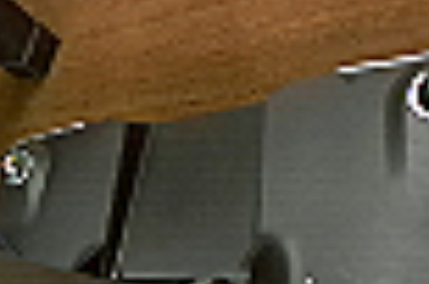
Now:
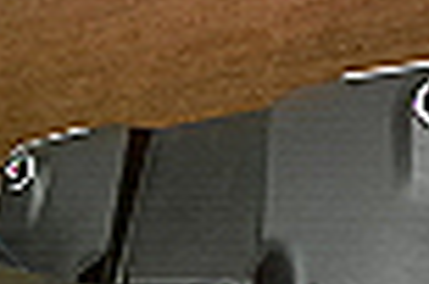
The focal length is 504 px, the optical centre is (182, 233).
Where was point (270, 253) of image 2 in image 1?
[264, 247]
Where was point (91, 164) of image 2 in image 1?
[89, 159]
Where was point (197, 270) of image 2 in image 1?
[193, 264]
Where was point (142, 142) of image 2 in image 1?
[138, 136]
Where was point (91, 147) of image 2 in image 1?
[89, 142]
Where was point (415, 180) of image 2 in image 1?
[409, 173]
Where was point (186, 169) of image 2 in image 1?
[182, 164]
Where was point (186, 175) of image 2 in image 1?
[182, 170]
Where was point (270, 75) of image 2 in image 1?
[265, 71]
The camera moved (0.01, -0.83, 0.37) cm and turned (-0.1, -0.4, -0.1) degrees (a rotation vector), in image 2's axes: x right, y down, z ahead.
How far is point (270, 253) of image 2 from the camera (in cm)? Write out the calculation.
Match in image 1: (264, 247)
Lens distortion: small
Corrected for the turn = (264, 247) rotated by (0.1, 0.4, 0.1) degrees = (268, 246)
Disparity in y = 246 - 253 = -7 px, too small to triangulate
Depth ≈ 48.5 cm
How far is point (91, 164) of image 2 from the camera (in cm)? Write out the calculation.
Match in image 1: (89, 159)
Lens distortion: small
Corrected for the turn = (89, 159) rotated by (0.1, 0.4, 0.1) degrees = (93, 158)
Disparity in y = 158 - 164 = -6 px, too small to triangulate
Depth ≈ 65.6 cm
